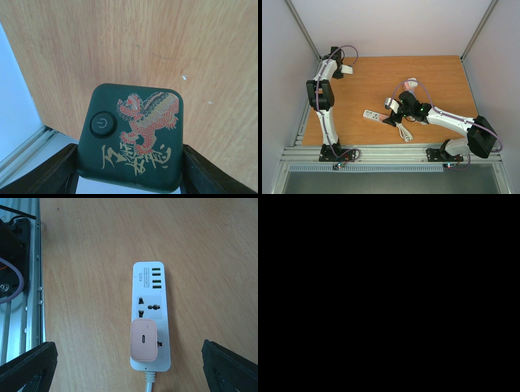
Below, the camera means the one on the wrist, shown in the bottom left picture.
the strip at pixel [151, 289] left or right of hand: Right
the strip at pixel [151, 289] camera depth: 9.1 inches
